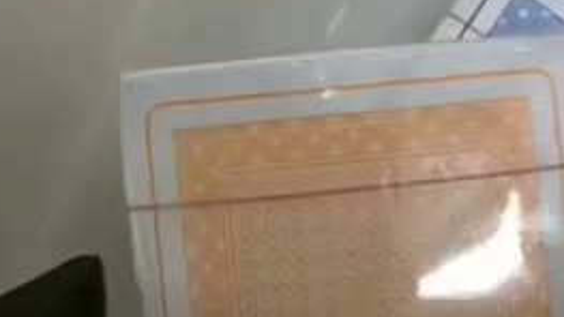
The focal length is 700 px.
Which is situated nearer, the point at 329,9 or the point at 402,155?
the point at 402,155

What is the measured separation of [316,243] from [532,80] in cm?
3.7

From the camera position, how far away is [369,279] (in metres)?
0.10

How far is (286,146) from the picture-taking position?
0.10 meters

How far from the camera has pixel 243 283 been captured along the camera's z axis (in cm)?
9.5

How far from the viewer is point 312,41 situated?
134 millimetres

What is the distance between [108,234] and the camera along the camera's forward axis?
0.13 meters

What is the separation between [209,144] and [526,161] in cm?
4.3

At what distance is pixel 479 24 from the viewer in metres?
0.11

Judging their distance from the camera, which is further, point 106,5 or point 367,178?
point 106,5

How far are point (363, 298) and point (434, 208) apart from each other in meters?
0.02

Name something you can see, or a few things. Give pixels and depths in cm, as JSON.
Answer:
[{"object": "orange-backed card", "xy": [363, 303], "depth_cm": 9.5}, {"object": "white tray", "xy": [82, 48], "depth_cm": 13.2}]

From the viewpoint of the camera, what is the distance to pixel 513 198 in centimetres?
9.5

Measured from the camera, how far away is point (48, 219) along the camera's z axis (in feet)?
0.44

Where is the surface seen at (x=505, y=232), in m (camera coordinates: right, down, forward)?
(0.030, 0.010, 0.095)

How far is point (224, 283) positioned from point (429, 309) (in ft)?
0.09

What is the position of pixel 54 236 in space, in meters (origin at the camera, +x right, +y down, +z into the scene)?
(-0.044, 0.015, 0.134)
